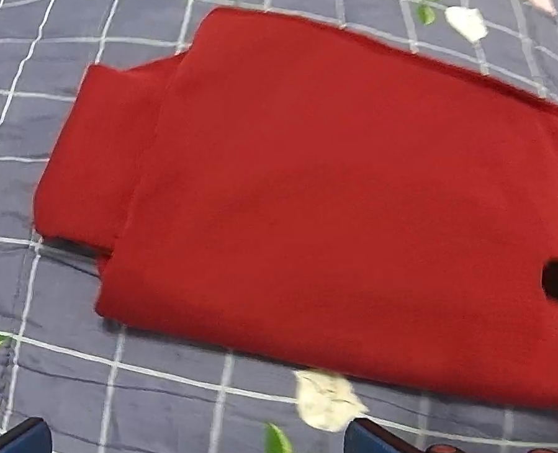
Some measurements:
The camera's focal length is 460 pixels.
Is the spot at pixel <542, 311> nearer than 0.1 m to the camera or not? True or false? False.
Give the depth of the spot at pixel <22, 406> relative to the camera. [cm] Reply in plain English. The z-distance from the camera to the spot at pixel <22, 406> is 24.8 cm.
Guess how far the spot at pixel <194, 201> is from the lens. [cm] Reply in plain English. The z-distance from the camera to the spot at pixel <194, 201> is 28.8 cm.
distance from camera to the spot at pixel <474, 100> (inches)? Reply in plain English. From where the picture was taken, the spot at pixel <474, 100> is about 14.2 in away.
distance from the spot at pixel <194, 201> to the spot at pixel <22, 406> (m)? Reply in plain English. Between the spot at pixel <194, 201> and the spot at pixel <22, 406>, the distance is 0.175 m.
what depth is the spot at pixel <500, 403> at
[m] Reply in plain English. Seen from the camera, the spot at pixel <500, 403> lies at a depth of 0.281 m.
